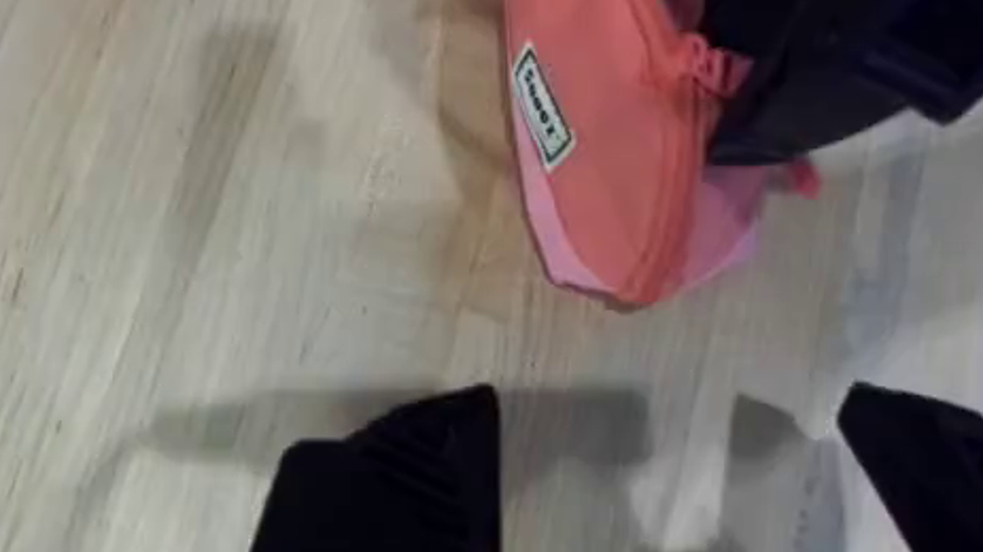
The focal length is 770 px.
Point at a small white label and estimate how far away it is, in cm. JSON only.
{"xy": [553, 132], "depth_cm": 24.8}
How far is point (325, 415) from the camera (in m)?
0.27
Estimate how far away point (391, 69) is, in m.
0.29
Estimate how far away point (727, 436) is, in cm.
27.9
